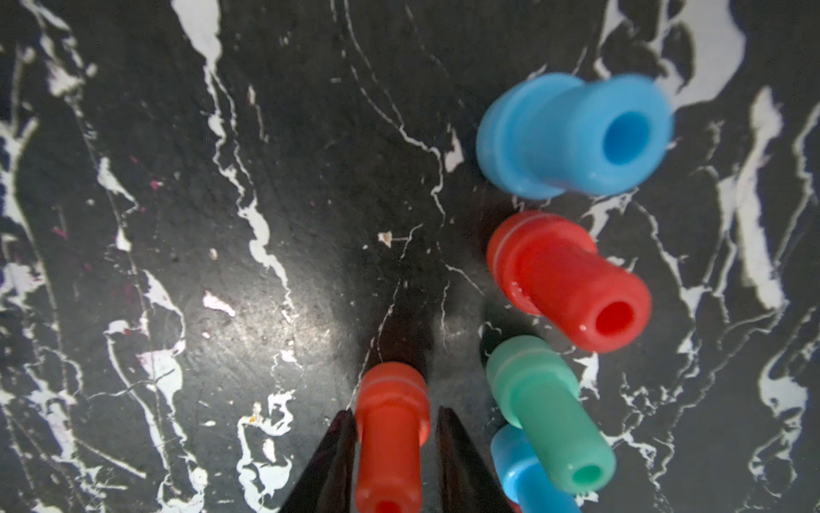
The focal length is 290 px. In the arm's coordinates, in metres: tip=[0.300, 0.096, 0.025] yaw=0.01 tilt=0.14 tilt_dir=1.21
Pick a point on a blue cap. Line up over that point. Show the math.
Blue cap: pixel (570, 134)
Going straight down, the gripper lands at: (400, 423)
Error right in the picture ≈ 0.027 m
Error up in the picture ≈ 0.082 m
Picture right, in the arm's axes = (cos(yaw), sin(yaw)) = (cos(0.01), sin(0.01)) = (1.000, 0.010)
Picture up, in the arm's axes = (-sin(yaw), cos(yaw)) = (-0.010, 1.000)
Move = error right × picture right + error up × picture up = 0.027 × (1.000, 0.010) + 0.082 × (-0.010, 1.000) = (0.026, 0.082) m
Goal = tip + move = (0.300, 0.096) + (0.026, 0.082) = (0.326, 0.178) m
Length of the move = √(0.026² + 0.082²) = 0.086 m
Lined up before moving (within 0.02 m)? 0.086 ≥ 0.02, so no
